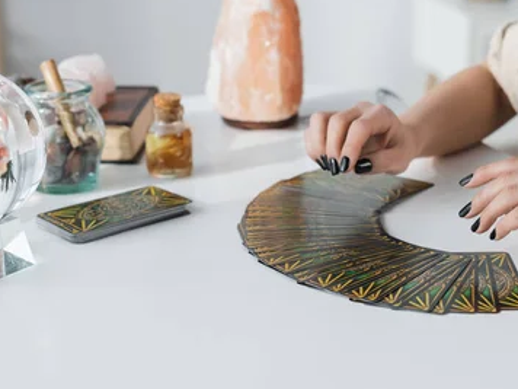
The glass jar with herbs @ <69, 134> is how far from the camera? Give it in metres.
Somewhere near 1.27 meters.

In this image, which is closer: the spot at pixel <326, 343> or the pink salt lamp?
The spot at pixel <326, 343>, by the look of it.

Estimate the real-world distance between the pink salt lamp @ <256, 51> and the glass jar with herbs @ <69, 134>. Give it in metres.
Estimated: 0.27 meters.

What's the camera depth reading for the spot at pixel <431, 160>? Give it in metres.
Close to 1.38 meters.

Along the viewing direction, how far away is the spot at pixel <271, 121>? Give it in metres.
It's roughly 1.49 meters from the lens.

From where this photo was taken, how far away is the spot at pixel <280, 232>? Give it in metres.
1.18 meters or so.

how far between the spot at pixel <271, 121> and the spot at pixel <326, 343>
Give it in metres.
About 0.52 meters apart.

